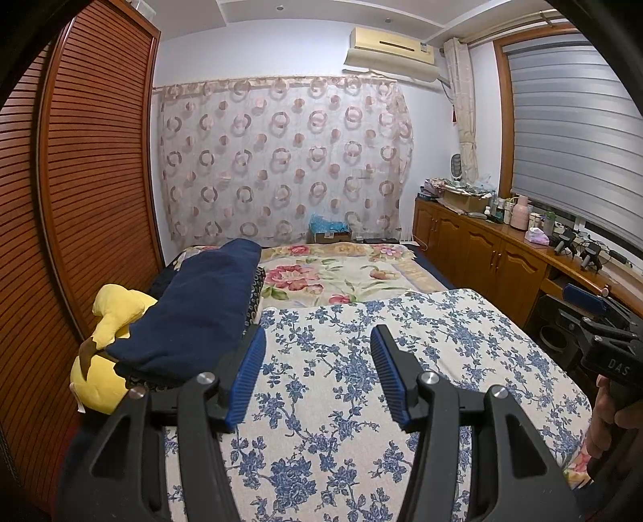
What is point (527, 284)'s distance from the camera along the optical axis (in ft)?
3.405

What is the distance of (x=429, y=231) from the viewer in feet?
6.870

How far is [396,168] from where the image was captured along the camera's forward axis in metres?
2.059

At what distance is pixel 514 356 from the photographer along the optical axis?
0.328 m

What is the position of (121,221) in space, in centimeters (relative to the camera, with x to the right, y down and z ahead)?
(-83.0, -19.0, 77.9)

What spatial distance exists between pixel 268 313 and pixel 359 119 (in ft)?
6.597

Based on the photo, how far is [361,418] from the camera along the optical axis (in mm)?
263

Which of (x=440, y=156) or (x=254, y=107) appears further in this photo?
(x=440, y=156)

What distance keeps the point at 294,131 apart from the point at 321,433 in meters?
2.096

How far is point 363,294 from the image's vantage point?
106.3cm

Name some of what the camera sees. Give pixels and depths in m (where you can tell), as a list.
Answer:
- floral blanket [321, 276]: 1.216 m
- navy garment [200, 313]: 0.309 m
- yellow plush toy [112, 313]: 0.434 m
- louvred wardrobe [93, 180]

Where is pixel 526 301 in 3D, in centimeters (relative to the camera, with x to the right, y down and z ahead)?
(120.1, 19.9, 104.4)

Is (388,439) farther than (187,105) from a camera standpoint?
No

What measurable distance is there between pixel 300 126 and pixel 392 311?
188.3 cm

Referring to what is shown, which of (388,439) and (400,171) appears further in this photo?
(400,171)

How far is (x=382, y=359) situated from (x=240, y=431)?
0.249m

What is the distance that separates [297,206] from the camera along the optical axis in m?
2.111

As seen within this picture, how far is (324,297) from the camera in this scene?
103.3 cm
